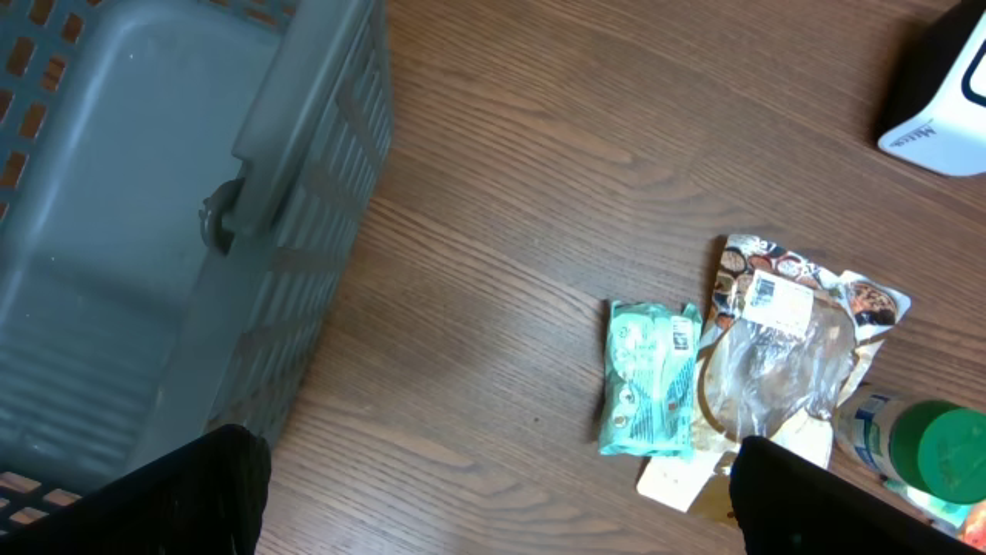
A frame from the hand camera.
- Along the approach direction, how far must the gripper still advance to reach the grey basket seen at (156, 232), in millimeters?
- 280mm
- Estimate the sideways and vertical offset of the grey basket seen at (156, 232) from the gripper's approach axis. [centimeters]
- 25.5cm to the left / 6.1cm down
